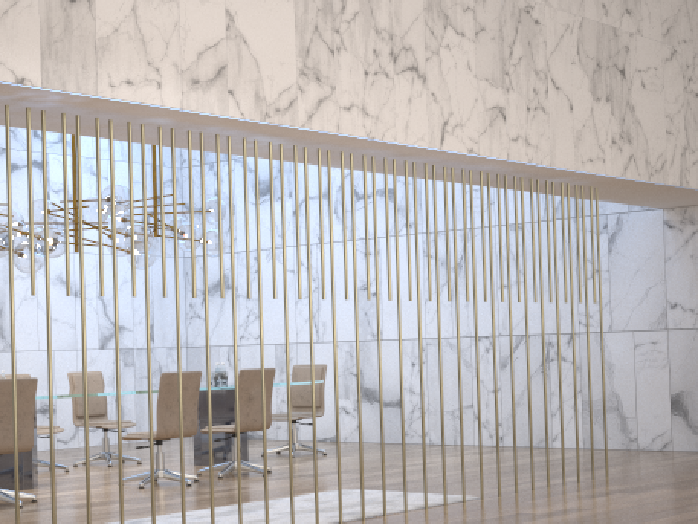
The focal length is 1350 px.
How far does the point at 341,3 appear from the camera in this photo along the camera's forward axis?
873 centimetres

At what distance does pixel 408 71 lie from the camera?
365 inches

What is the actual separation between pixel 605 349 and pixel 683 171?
2.86 metres

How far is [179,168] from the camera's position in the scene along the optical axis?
61.6ft

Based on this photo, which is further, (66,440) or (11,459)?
(66,440)

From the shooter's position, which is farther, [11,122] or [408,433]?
[408,433]

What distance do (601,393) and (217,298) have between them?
576 centimetres

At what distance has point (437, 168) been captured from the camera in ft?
34.5

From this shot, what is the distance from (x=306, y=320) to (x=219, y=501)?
23.4 feet

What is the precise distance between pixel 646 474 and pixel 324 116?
506 cm

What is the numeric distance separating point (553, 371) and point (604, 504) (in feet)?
18.2

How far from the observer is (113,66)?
7.14 metres

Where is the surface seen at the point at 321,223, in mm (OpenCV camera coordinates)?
(-183, -247, 8862)

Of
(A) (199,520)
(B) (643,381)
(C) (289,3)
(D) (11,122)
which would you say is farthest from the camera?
(B) (643,381)

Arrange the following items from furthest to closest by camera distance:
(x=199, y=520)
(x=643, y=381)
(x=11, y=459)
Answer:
(x=643, y=381) > (x=11, y=459) > (x=199, y=520)

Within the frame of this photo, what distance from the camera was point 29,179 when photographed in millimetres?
6979

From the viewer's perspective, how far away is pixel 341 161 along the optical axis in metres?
9.08

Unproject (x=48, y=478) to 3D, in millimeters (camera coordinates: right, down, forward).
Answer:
(-2851, 2058, 12588)

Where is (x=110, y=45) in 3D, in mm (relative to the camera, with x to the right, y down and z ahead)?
(-1261, -1149, 7135)

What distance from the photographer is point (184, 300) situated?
18.7 meters

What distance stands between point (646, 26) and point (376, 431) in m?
6.47

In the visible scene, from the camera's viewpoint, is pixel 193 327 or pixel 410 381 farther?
pixel 193 327

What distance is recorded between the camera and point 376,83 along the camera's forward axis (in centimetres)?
897
